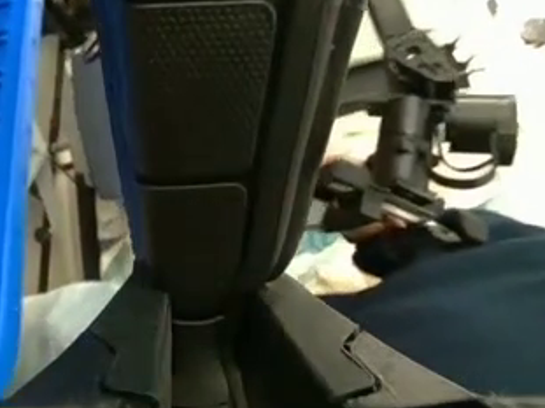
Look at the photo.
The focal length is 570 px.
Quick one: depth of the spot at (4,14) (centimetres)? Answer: about 32.2 centimetres
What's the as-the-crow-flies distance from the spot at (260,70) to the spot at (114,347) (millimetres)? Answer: about 37 millimetres
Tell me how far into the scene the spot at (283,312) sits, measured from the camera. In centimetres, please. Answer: about 8.3 centimetres
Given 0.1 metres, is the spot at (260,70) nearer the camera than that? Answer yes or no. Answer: yes
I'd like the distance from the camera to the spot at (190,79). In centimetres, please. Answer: about 6.5 centimetres
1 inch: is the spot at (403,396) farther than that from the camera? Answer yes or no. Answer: yes
